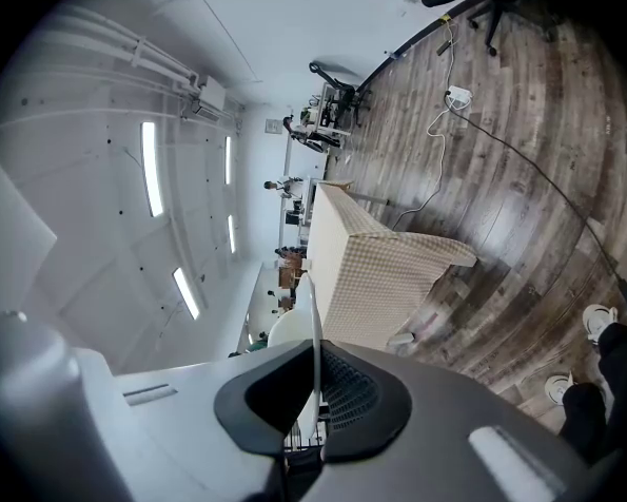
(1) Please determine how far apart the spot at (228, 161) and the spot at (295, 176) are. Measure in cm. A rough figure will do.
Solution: 220 centimetres
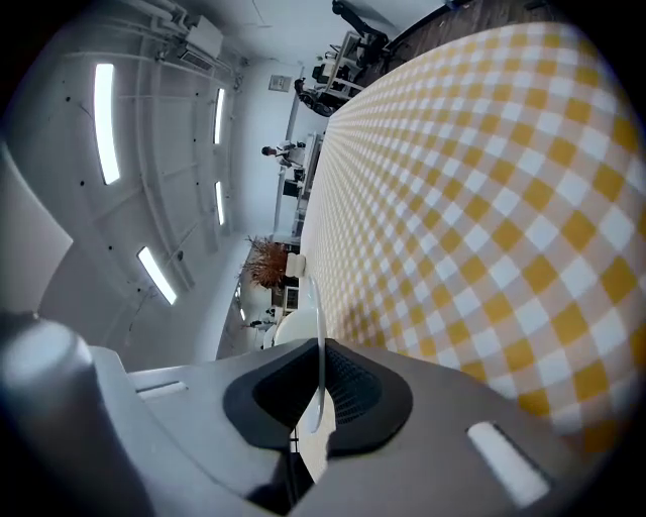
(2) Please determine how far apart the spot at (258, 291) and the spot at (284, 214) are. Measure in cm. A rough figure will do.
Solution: 286 centimetres
